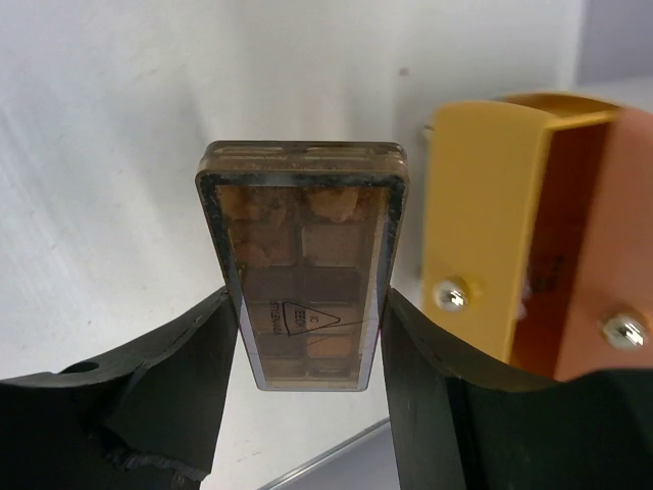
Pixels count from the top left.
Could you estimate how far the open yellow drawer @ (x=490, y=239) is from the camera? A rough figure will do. 0.23 m
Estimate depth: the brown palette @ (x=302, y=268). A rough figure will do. 0.13 m
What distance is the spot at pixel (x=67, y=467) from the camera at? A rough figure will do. 0.06 m
